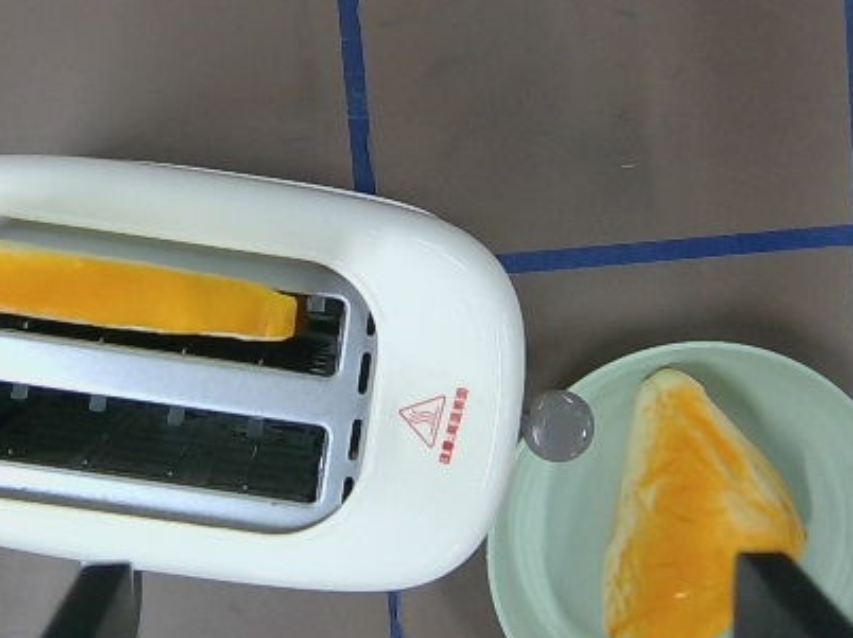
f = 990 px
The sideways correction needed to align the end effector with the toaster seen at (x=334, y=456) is 0.7 in left.
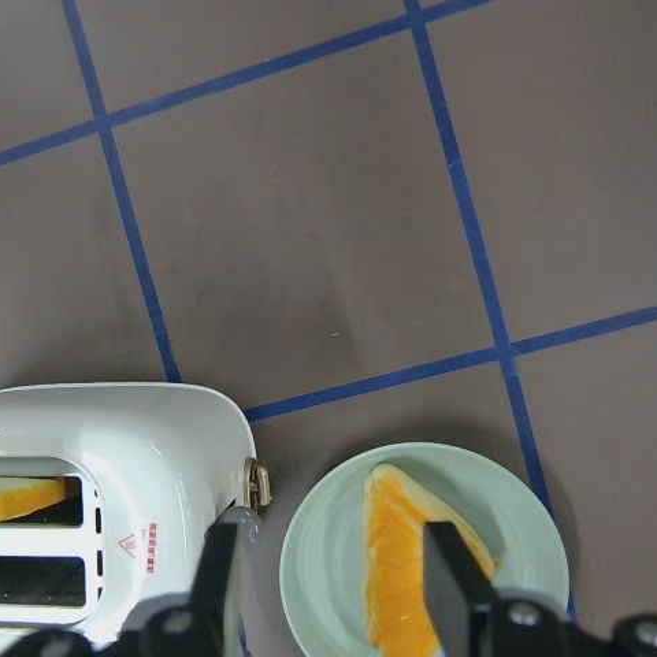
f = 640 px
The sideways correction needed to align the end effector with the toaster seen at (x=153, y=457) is 3.0 in left.
